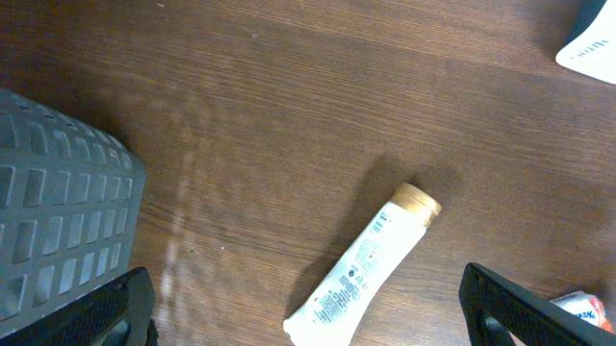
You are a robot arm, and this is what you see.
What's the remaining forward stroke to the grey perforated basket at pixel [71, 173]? Close to 14.0cm.
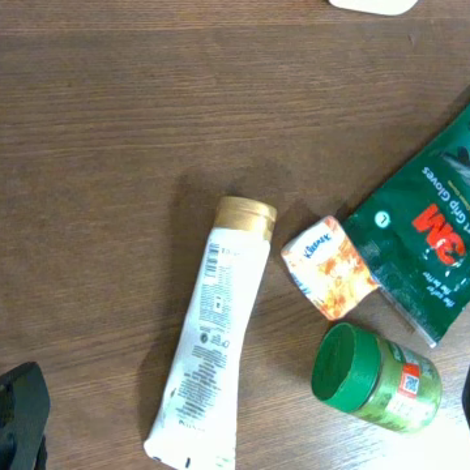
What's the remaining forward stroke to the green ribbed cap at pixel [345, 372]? Close to 16.8cm.
